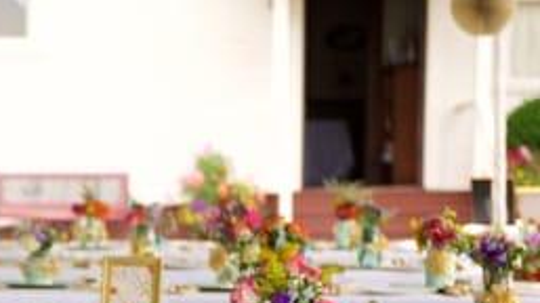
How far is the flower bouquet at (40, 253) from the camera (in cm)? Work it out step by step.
Endpoints: (39, 229), (42, 285)
Real size ≈ 19.5 cm
Size in the image = √((42 − 39)² + (285 − 229)²) = 56 px
Focal length ≈ 2930 px
Depth = focal length × real size / size in the image = 2930 × 19.5 / 56 = 1020.3 cm
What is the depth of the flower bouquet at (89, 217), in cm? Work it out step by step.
Endpoints: (89, 188), (89, 247)
Real size ≈ 27.5 cm
Size in the image = 247 − 188 = 59 px
Depth = focal length × real size / size in the image = 2930 × 27.5 / 59 = 1365.7 cm
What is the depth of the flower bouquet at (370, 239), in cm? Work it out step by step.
Endpoints: (372, 202), (370, 268)
Real size ≈ 26.0 cm
Size in the image = √((372 − 370)² + (268 − 202)²) = 66 px
Depth = focal length × real size / size in the image = 2930 × 26.0 / 66 = 1154.2 cm
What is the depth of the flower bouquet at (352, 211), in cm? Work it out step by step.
Endpoints: (339, 181), (351, 248)
Real size ≈ 28.9 cm
Size in the image = √((351 − 339)² + (248 − 181)²) = 68 px
Depth = focal length × real size / size in the image = 2930 × 28.9 / 68 = 1245.2 cm
